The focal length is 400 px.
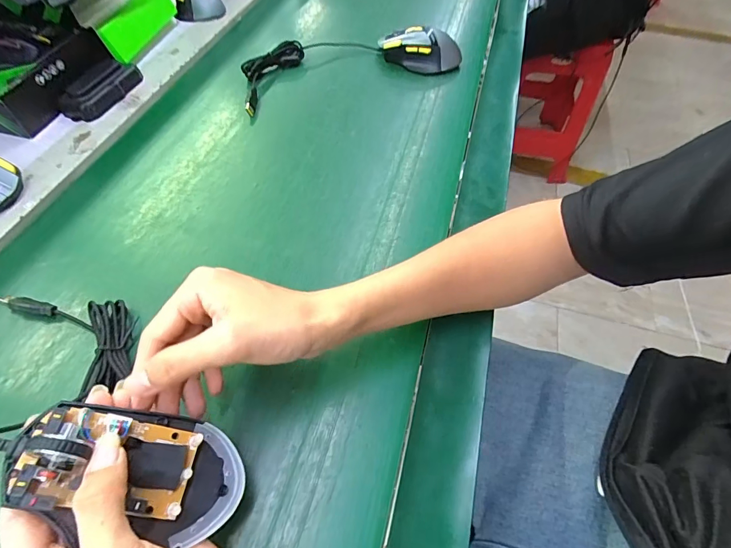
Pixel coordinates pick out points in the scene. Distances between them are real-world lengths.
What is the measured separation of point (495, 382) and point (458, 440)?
0.434 feet

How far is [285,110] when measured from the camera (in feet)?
1.641

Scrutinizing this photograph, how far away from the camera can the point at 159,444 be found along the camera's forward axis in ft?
0.745

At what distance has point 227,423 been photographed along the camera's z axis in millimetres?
288

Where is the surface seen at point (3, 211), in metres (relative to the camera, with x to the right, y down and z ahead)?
(-0.349, -0.060, 0.383)

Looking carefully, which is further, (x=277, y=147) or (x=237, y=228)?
(x=277, y=147)

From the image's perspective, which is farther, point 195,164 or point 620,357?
point 620,357

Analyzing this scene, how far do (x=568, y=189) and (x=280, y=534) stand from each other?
64.32 inches

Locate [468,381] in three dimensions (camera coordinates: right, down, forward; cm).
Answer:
(7.9, 8.3, 30.7)

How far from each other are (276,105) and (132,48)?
0.310 meters

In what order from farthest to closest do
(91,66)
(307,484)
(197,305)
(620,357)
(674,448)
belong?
1. (620,357)
2. (91,66)
3. (674,448)
4. (307,484)
5. (197,305)

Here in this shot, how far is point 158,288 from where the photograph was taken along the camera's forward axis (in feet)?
1.165

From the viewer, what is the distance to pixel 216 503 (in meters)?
0.232

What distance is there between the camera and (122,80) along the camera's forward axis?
19.58 inches

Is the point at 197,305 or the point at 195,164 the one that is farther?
the point at 195,164

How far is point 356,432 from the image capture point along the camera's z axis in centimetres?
29.0

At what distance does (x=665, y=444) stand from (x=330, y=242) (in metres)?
0.323

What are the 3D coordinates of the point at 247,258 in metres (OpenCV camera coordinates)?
(-0.111, -0.015, 0.374)

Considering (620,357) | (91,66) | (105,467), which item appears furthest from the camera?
(620,357)

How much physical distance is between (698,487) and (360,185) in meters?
0.373

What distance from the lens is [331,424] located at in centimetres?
29.2

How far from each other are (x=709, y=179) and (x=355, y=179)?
0.982 ft

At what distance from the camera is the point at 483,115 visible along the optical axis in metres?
0.526
